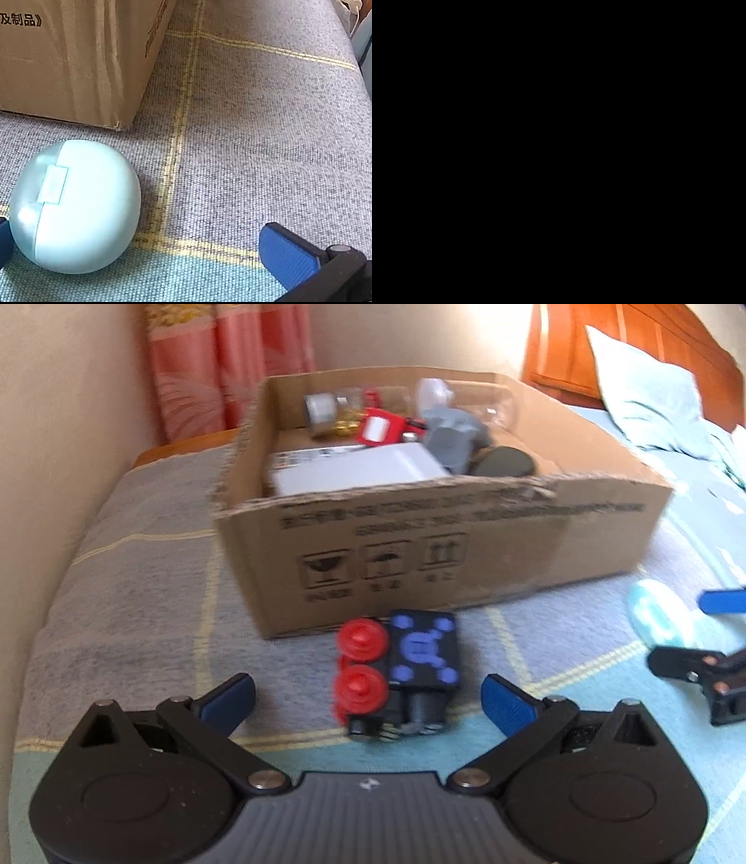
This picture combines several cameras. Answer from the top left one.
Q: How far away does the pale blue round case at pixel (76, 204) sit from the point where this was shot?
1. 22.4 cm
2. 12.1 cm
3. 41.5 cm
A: 2
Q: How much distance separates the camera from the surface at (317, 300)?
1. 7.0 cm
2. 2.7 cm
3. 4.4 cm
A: 1
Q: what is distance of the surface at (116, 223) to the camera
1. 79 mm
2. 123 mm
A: 2
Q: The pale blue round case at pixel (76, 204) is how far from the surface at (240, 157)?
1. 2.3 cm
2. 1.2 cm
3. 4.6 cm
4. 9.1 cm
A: 4
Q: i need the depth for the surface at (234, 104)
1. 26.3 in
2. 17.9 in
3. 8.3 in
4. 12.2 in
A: 3
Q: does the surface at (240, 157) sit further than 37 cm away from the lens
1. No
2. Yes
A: 1
